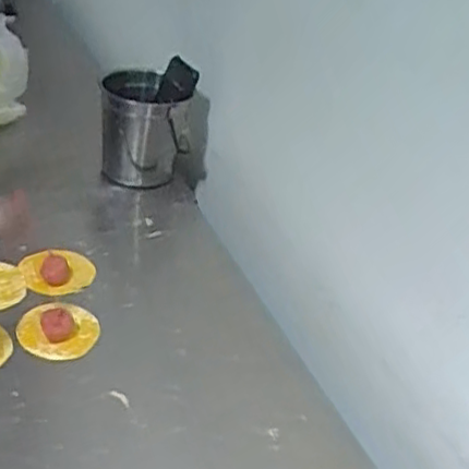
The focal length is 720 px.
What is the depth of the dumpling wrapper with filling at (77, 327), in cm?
73.3
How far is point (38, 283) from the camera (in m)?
0.820
